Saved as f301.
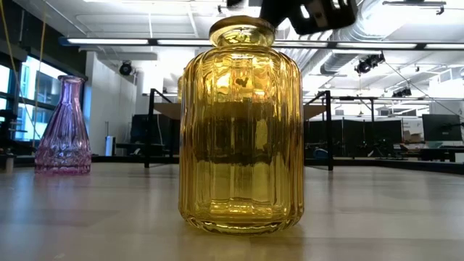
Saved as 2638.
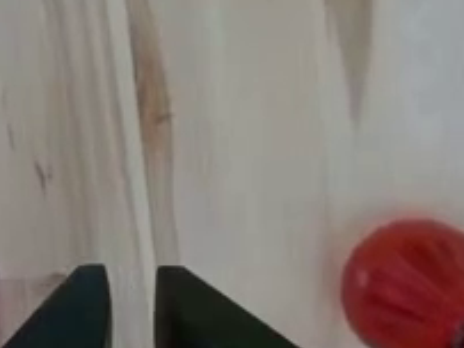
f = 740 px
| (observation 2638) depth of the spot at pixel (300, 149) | 380 millimeters |
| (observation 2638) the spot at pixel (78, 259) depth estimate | 366 millimeters |
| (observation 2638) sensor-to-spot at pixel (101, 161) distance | 363 millimeters |
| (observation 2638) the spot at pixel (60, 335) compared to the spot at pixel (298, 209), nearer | the spot at pixel (60, 335) |
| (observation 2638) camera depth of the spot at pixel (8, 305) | 361 millimeters |
